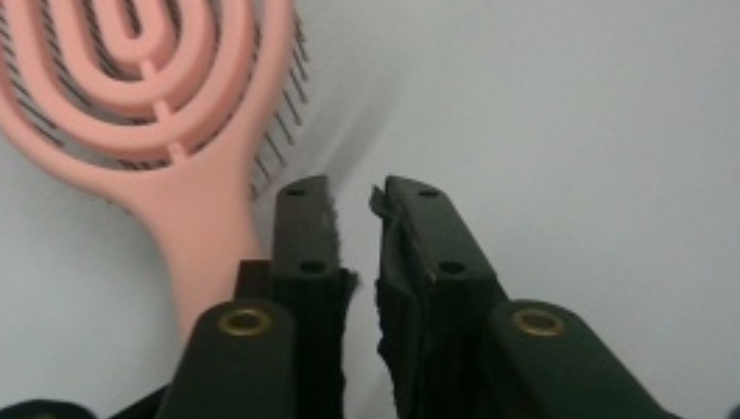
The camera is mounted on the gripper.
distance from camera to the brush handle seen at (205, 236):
10.8 cm
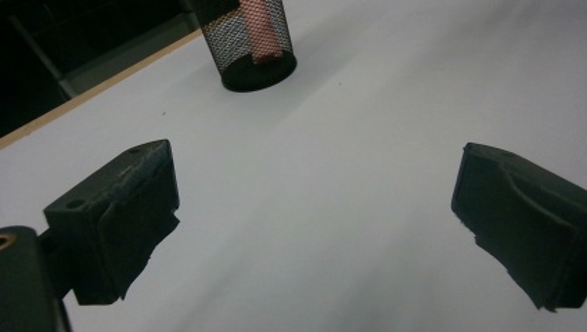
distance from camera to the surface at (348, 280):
14.1 cm
